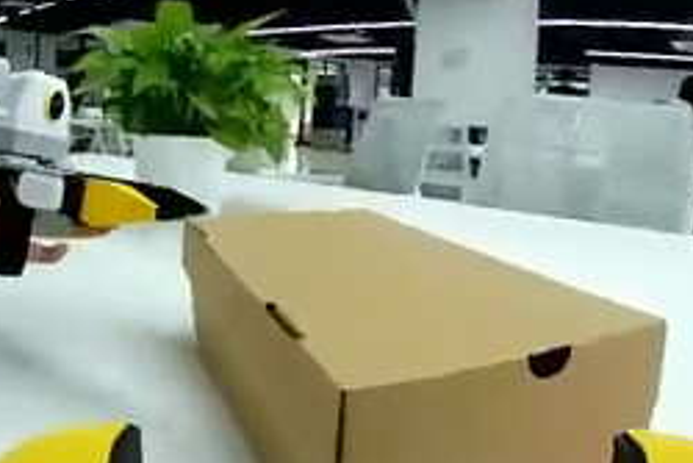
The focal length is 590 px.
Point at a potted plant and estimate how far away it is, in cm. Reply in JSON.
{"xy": [203, 92], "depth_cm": 82.0}
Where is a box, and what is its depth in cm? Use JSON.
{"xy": [431, 397], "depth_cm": 18.0}
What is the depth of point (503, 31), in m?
4.806
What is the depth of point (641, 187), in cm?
106.0
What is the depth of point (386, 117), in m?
2.162
